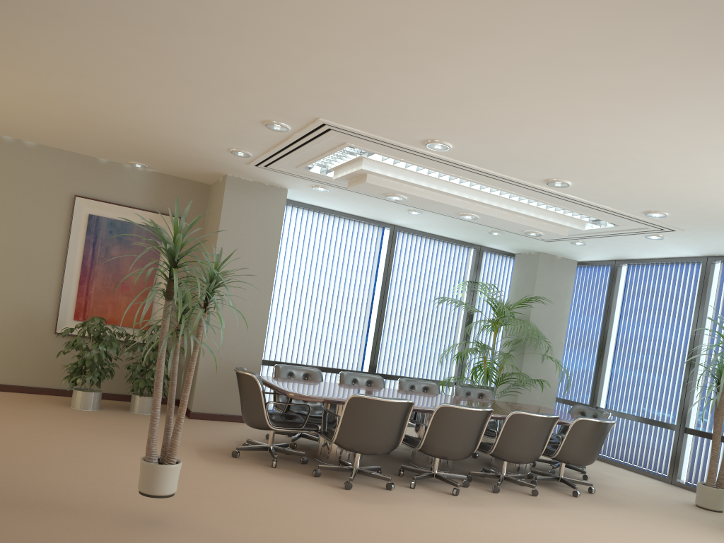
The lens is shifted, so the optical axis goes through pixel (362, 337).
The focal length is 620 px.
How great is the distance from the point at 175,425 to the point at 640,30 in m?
3.36

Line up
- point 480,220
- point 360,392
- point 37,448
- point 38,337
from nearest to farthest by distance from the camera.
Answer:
point 37,448 → point 360,392 → point 480,220 → point 38,337

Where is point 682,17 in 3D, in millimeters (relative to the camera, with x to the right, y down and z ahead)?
(1460, -1459, 2839)

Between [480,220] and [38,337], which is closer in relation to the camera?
[480,220]

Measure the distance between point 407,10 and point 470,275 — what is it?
721cm

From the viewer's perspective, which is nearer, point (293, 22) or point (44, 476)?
point (293, 22)

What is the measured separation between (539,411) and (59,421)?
537 centimetres

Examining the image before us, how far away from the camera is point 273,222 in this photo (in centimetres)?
794

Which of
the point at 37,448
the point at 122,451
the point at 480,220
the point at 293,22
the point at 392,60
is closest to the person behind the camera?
the point at 293,22

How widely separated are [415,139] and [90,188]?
15.4ft

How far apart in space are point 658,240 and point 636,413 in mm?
2629

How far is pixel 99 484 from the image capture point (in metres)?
4.56

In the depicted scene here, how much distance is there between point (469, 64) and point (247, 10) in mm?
1291

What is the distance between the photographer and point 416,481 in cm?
590

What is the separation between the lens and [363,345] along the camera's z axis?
9483 mm

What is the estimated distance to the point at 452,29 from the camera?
10.7 ft

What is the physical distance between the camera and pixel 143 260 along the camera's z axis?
8.15 m

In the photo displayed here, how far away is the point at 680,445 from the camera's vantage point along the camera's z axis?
8175 millimetres

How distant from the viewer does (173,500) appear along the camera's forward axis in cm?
447

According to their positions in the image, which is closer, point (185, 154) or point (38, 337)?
point (185, 154)

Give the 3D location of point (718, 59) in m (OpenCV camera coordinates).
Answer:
(1.81, -1.41, 3.16)

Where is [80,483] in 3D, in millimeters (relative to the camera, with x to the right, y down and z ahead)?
(-2047, 1057, 4530)

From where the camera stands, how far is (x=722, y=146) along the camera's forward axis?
170 inches
